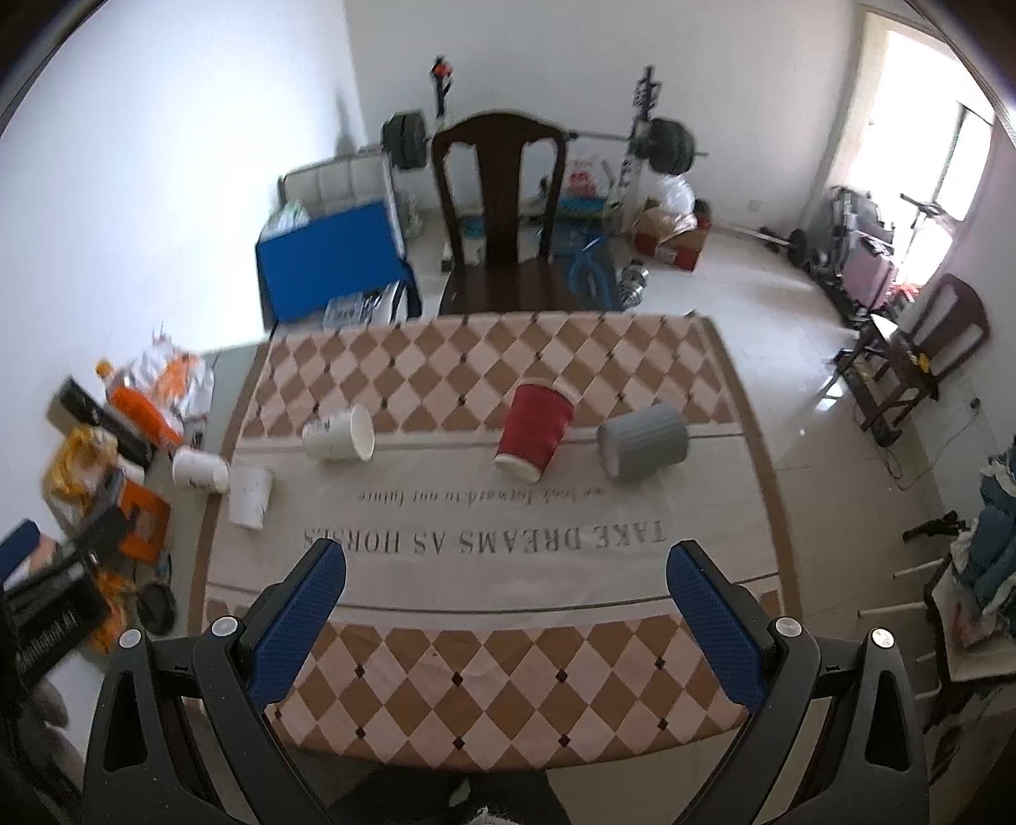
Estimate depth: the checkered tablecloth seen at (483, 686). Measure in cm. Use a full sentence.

Relative to the camera, the checkered tablecloth seen at (483, 686) sits at a depth of 38.0 centimeters.

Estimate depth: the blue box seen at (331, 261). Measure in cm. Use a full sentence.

Relative to the camera, the blue box seen at (331, 261) sits at a depth of 104.4 centimeters.

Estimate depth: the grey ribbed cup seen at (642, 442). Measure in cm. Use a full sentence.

Relative to the camera, the grey ribbed cup seen at (642, 442) sits at a depth of 45.4 centimeters.

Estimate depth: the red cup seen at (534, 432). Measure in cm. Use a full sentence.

Relative to the camera, the red cup seen at (534, 432) sits at a depth of 47.6 centimeters.

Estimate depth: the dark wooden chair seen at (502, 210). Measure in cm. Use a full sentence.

Relative to the camera, the dark wooden chair seen at (502, 210) sits at a depth of 111.2 centimeters.

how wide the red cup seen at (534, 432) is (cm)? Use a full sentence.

To grasp the red cup seen at (534, 432), the gripper must open about 7.5 centimeters.

